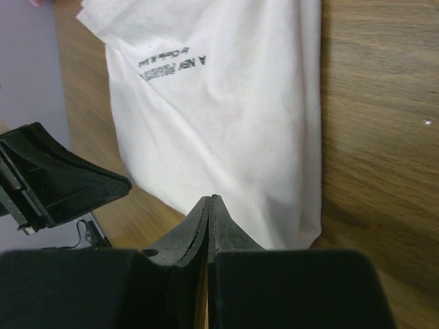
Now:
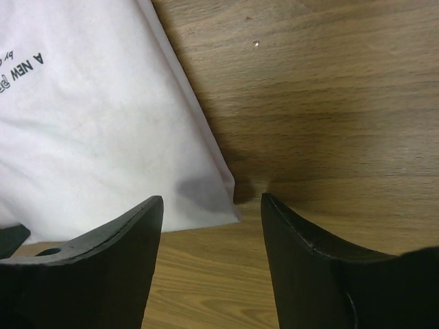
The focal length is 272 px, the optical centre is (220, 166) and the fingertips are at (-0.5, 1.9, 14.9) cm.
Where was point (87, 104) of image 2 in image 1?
[222, 111]
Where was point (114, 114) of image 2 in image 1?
[239, 127]
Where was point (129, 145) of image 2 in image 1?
[241, 158]
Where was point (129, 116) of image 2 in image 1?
[251, 135]
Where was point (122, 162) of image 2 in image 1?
[229, 167]
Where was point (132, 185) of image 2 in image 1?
[231, 189]
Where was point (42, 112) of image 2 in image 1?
[185, 101]
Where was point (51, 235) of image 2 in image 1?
[147, 187]
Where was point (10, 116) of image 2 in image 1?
[163, 94]
